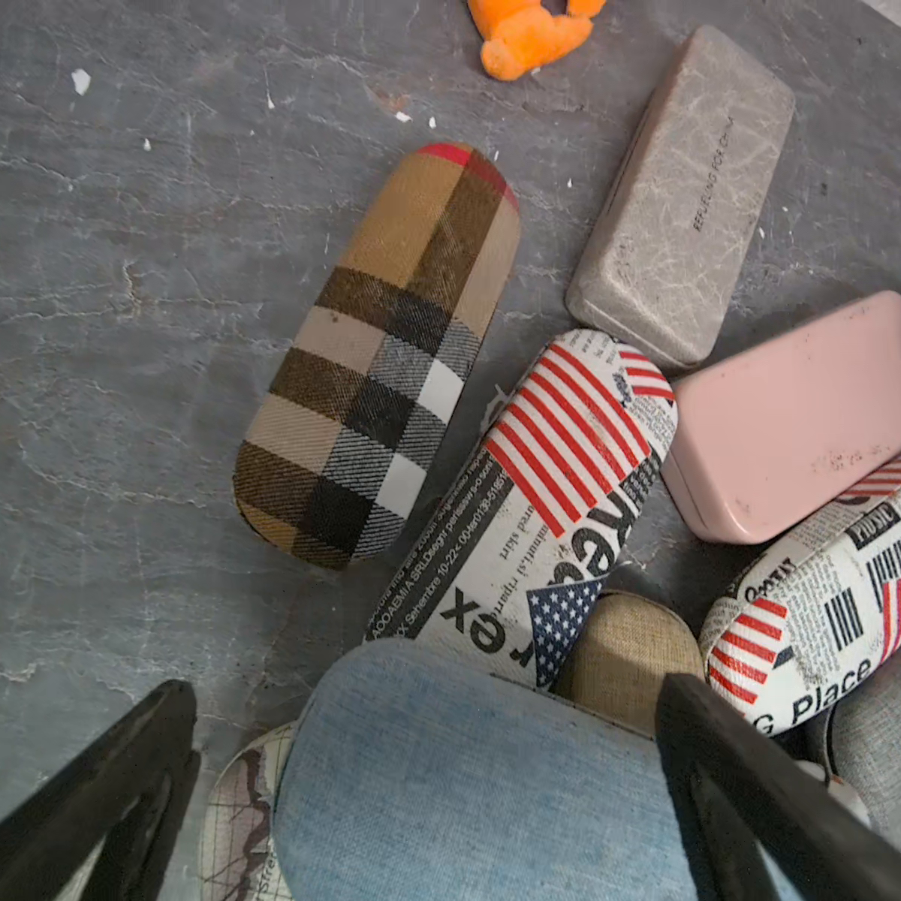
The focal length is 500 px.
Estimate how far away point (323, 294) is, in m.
0.18
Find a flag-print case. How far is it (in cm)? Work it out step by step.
Location: (494, 586)
Edge pixels: (462, 471), (616, 558)
Apparent span = √((616 - 462)² + (558 - 471)²) = 177 px
Real span ≈ 6.0 cm
Depth = focal length × real span / apparent span = 500 × 6.0 / 177 = 16.9 cm
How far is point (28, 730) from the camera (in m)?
0.15
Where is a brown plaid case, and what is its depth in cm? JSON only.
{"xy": [344, 436], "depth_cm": 16.0}
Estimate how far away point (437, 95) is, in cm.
24.5
